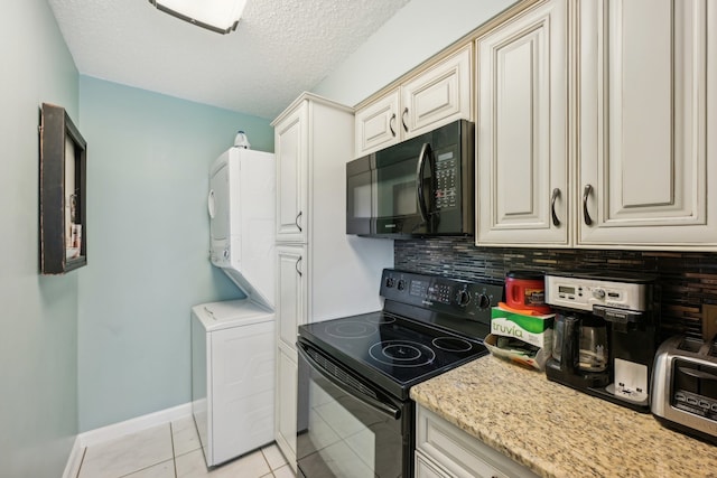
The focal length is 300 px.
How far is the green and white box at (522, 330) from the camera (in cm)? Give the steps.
Edge pixels: (490, 322), (552, 331)
True size ≈ 21.7 cm
Apparent size = √((552 − 490)² + (331 − 322)²) = 63 px
Depth = focal length × true size ÷ apparent size = 300 × 21.7 ÷ 63 = 103.3 cm
